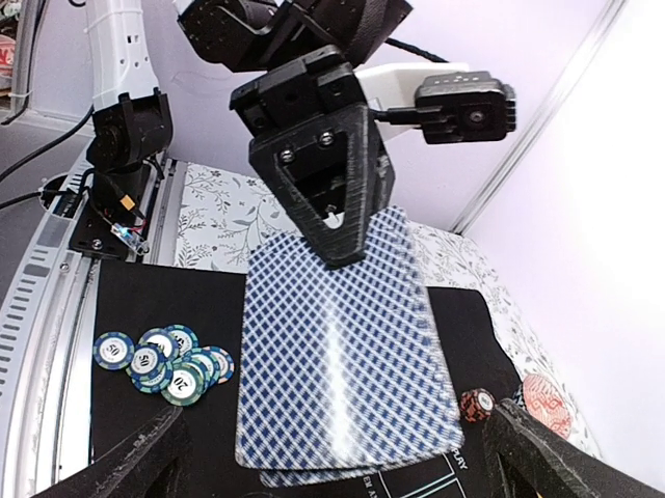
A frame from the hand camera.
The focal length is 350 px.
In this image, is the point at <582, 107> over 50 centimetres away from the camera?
yep
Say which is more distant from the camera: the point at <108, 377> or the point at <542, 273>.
point at <542, 273>
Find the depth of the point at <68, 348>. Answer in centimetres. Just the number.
24.4
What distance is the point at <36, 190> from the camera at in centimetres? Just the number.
33.6
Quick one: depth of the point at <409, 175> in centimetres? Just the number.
76.7
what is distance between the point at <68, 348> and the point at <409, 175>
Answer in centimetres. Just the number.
70.6
